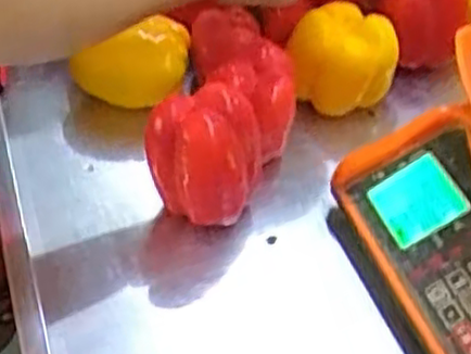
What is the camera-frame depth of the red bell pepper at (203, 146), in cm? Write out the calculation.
Edge pixels: (207, 83), (206, 226)
True size parallel to the image plane ≈ 10.7 cm
Size in the image = √((207 − 206)² + (226 − 83)²) = 143 px
Focal length ≈ 780 px
Depth = focal length × true size ÷ size in the image = 780 × 10.7 ÷ 143 = 58.4 cm
